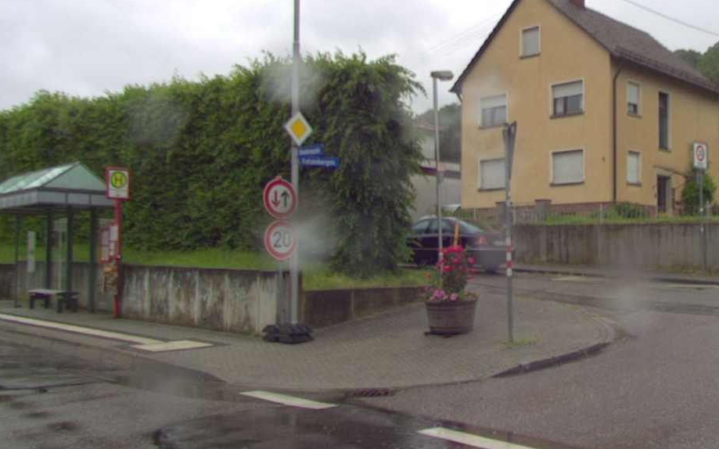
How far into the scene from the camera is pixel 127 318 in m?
16.8

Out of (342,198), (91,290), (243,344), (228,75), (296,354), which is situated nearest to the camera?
(296,354)

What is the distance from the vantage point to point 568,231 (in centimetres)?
2133

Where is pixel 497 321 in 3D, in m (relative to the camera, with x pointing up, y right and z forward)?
(-1.50, 2.19, 12.26)

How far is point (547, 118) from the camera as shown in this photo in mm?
31502

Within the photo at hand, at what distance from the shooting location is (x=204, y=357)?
36.3ft

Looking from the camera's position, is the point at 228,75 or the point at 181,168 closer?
the point at 228,75

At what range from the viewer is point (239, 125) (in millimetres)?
16947

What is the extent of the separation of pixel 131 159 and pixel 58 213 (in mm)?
2109

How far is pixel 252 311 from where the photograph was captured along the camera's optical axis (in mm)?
13143

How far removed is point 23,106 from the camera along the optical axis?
1102 inches

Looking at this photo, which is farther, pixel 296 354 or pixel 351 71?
pixel 351 71

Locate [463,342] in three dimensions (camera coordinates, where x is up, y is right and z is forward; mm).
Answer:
(-1619, 1480, 10949)

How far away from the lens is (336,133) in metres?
14.4

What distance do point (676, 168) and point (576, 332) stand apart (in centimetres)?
2418

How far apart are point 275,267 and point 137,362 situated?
4.31 m

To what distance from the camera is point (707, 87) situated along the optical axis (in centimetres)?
3381

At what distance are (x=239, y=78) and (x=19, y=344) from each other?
6542mm

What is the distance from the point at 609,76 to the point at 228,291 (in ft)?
67.7

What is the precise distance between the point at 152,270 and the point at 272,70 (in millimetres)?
4469

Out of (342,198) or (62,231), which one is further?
(62,231)

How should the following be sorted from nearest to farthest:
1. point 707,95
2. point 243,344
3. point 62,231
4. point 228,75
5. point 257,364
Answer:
point 257,364 → point 243,344 → point 228,75 → point 62,231 → point 707,95

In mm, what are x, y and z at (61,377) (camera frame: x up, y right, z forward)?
(-1794, -3522, 10159)
